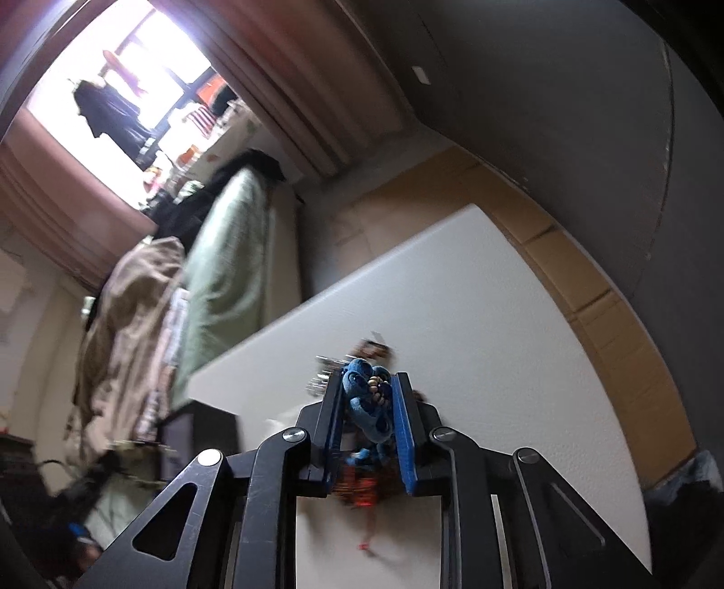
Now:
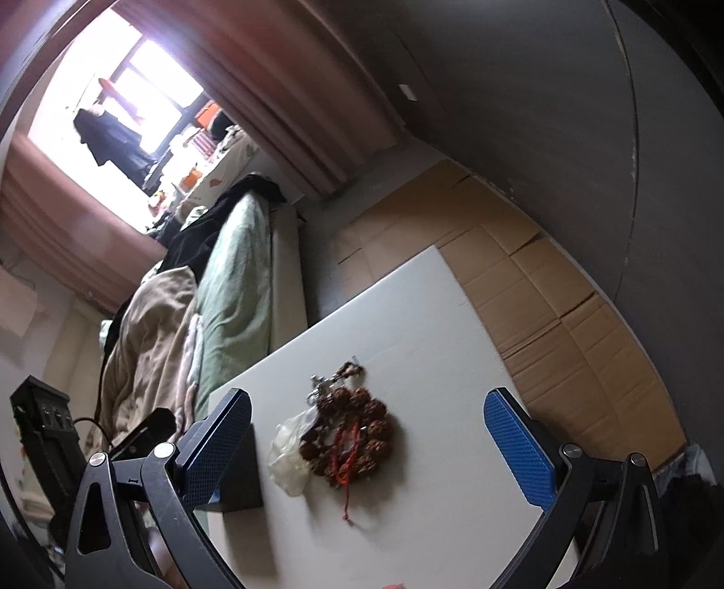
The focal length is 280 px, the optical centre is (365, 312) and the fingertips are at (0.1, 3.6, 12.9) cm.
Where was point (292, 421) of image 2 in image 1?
[286, 415]
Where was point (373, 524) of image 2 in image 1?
[404, 557]
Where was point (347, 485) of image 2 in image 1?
[370, 507]
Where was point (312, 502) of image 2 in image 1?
[317, 524]
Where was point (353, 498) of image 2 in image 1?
[374, 522]
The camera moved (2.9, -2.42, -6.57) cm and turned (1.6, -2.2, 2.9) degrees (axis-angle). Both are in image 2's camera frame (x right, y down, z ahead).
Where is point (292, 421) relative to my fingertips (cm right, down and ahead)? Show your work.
In image 1: (286, 415)
Lens distortion: too large to triangulate
Depth by eye ≈ 27.2 cm
Right of the camera ≈ -7.8 cm
Down from the camera ≈ 11.5 cm
From the fingertips = (right, down, depth) − fingertips = (-7.8, 11.5, 27.2) − (0.1, 3.6, 12.9) = (-7.9, 7.9, 14.3) cm
Would closing now pinch that exact spot? no
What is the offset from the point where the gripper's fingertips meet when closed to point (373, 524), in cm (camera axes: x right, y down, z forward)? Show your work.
In image 1: (404, 557)
Lens distortion: too large to triangulate
Depth by eye ≈ 18.1 cm
Right of the camera ≈ 0.7 cm
Down from the camera ≈ 17.4 cm
From the fingertips = (right, down, depth) − fingertips = (0.7, 17.4, 18.1) − (0.1, 3.6, 12.9) = (0.6, 13.8, 5.2) cm
Would closing now pinch that exact spot? no
